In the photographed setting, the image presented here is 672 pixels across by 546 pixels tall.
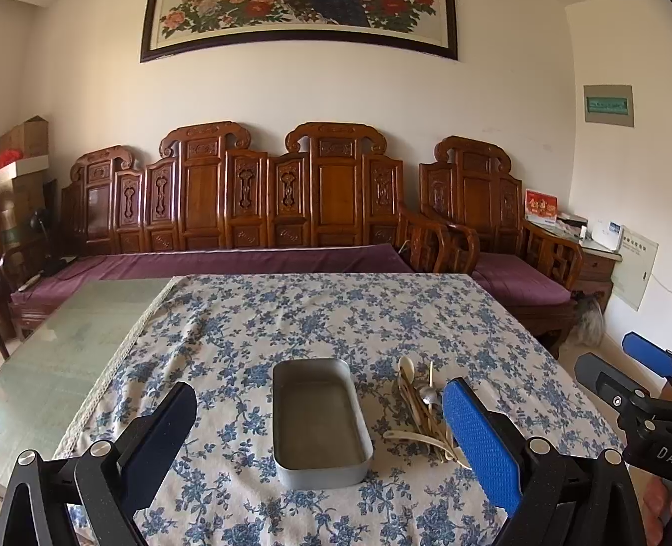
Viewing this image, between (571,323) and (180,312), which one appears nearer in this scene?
(180,312)

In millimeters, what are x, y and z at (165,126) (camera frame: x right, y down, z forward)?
(-936, -845, 1383)

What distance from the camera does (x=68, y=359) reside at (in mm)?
473

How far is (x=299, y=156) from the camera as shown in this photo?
4.900ft

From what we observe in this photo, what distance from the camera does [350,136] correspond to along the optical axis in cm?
148.2

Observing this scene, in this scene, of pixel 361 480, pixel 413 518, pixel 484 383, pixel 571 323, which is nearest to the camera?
pixel 413 518

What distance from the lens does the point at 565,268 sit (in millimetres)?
1259

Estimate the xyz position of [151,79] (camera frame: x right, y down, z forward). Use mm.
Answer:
(-1025, -1143, 1262)

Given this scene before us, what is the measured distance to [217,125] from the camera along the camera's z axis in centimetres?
139.4

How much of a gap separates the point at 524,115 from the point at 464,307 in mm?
1590

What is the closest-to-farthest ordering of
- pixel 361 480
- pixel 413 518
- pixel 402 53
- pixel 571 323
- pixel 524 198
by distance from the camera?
pixel 413 518
pixel 361 480
pixel 571 323
pixel 402 53
pixel 524 198

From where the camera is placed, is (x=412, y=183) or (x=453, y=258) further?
(x=412, y=183)

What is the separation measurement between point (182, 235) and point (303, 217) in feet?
2.15

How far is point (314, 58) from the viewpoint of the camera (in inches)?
53.11

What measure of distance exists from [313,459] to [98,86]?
2190mm

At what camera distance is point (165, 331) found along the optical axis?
2.012ft

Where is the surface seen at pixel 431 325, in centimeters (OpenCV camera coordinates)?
(22.8, 12.2, 69.5)

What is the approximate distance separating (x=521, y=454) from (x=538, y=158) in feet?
7.17

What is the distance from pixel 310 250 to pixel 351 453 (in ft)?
3.85

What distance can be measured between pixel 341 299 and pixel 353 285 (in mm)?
92

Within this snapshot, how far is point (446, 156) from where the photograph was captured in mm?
1564

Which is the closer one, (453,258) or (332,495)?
(332,495)

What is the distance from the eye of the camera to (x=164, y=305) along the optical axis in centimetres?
71.2
